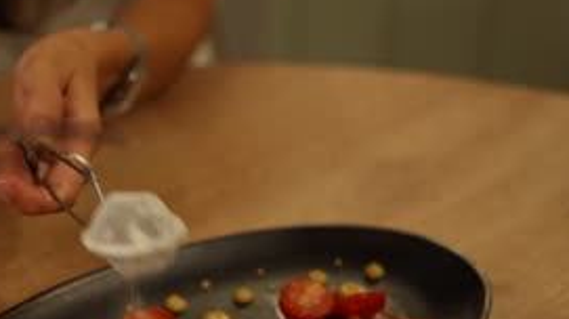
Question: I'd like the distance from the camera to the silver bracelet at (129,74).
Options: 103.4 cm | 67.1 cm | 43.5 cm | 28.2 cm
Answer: 103.4 cm

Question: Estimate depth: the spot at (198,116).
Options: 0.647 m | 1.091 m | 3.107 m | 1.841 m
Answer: 1.091 m

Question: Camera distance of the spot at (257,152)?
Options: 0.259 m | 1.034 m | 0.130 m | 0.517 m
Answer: 1.034 m

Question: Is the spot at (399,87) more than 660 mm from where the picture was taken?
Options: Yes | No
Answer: Yes

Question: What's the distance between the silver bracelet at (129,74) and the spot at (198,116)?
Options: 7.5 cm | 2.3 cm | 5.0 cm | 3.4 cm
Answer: 7.5 cm

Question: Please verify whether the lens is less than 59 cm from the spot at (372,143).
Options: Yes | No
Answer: No

